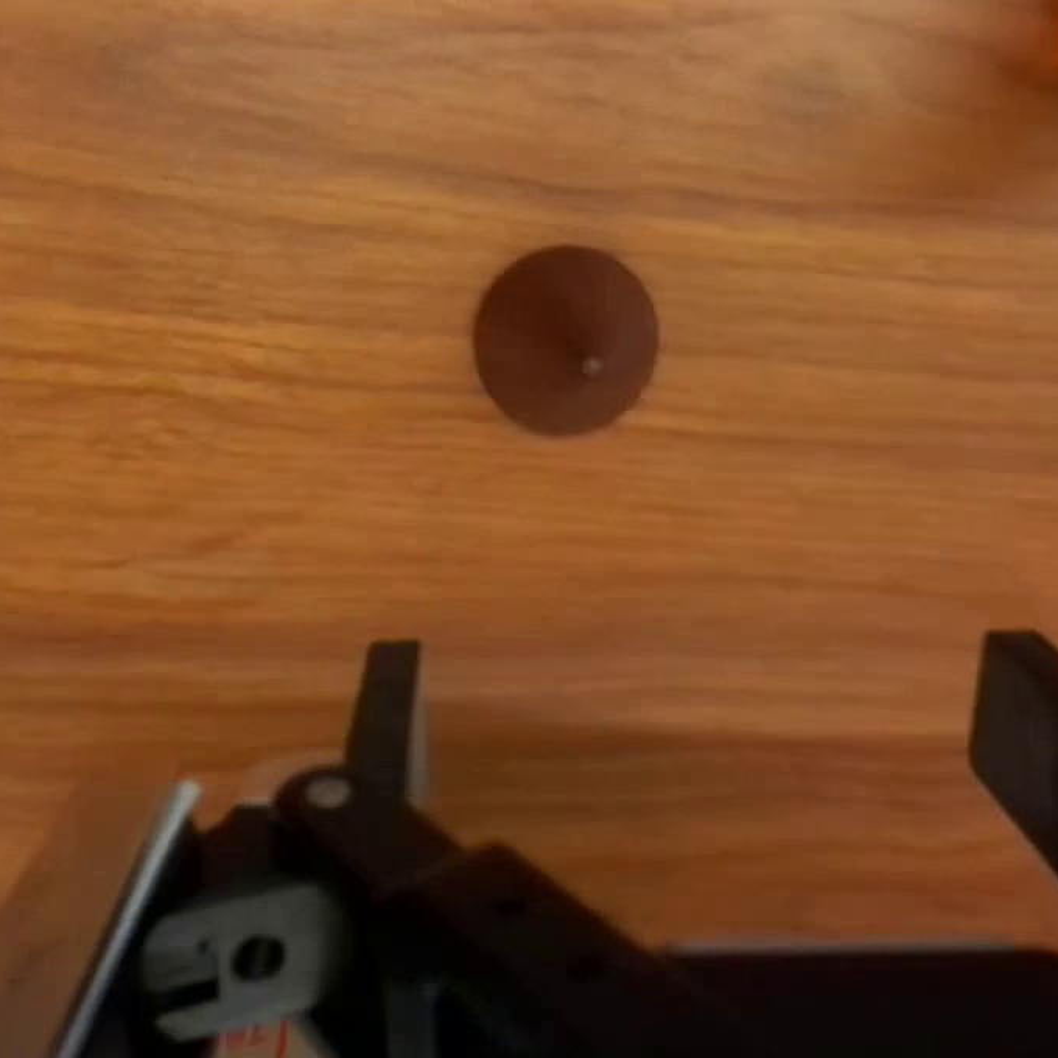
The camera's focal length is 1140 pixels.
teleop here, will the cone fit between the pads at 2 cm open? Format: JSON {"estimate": false}
